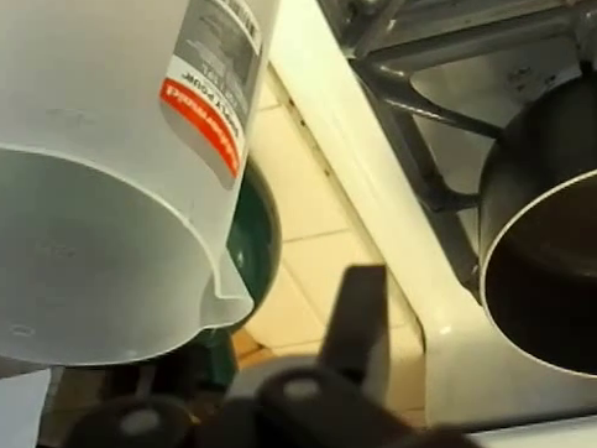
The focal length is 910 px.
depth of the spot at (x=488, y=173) 0.493 m
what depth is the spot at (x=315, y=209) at 0.613 m
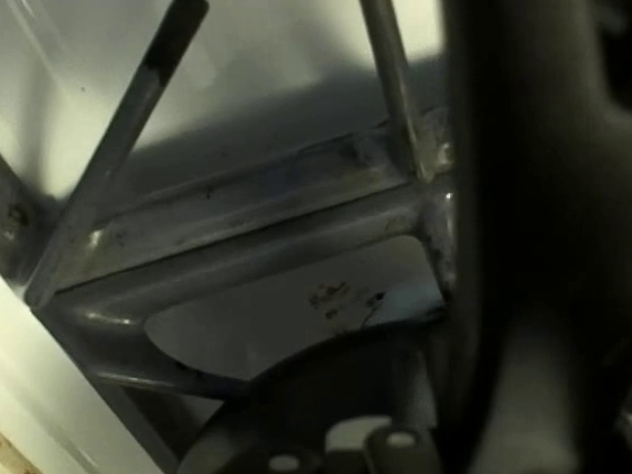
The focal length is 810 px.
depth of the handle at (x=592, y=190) 0.090 m
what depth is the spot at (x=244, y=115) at 0.249 m
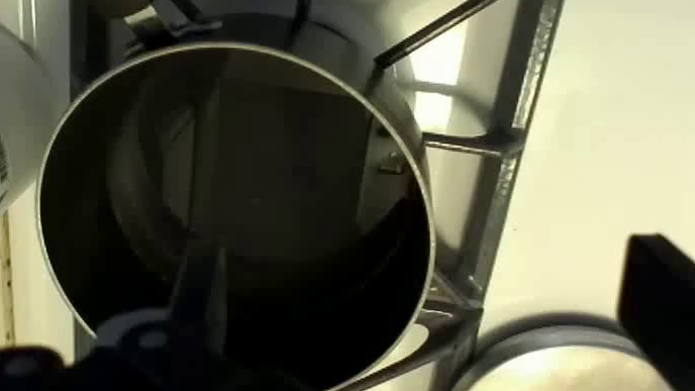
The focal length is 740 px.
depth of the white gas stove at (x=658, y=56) 0.405 m
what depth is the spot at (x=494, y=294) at 0.470 m
